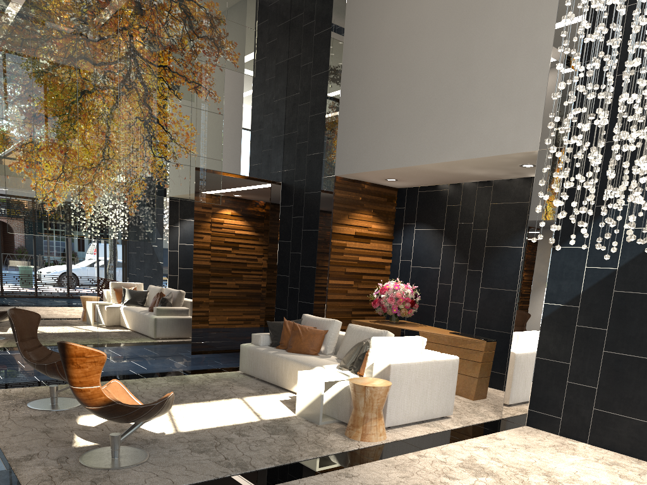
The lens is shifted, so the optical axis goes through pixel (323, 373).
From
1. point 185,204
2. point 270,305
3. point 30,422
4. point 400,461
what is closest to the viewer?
point 400,461

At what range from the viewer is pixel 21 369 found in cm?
678

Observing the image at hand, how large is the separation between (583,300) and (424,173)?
3009 mm

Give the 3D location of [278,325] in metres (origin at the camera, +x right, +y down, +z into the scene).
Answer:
(-0.58, -0.62, 7.11)

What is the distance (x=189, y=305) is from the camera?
27.4ft

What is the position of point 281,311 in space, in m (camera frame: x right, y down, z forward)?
(-0.71, -1.05, 9.19)

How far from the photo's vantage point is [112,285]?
24.9 feet

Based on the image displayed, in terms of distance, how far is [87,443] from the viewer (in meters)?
4.36

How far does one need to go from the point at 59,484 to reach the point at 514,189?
20.8 feet

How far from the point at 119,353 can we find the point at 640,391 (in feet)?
21.3

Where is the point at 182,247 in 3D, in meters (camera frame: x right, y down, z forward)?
(-2.10, -1.87, 8.10)

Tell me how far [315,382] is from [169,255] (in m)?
3.94

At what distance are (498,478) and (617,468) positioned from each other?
1212 mm

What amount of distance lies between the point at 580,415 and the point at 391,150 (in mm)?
4025

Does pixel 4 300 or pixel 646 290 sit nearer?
pixel 646 290

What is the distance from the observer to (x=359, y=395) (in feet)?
15.9

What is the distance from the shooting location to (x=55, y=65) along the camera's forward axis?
19.2 feet

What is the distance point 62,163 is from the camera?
20.0ft

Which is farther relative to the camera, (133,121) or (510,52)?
(133,121)

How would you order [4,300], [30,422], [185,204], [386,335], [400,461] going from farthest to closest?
[185,204] > [4,300] > [386,335] > [30,422] > [400,461]

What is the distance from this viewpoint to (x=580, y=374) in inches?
208

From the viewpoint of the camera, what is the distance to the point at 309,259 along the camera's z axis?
8485mm

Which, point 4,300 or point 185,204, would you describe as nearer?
point 4,300
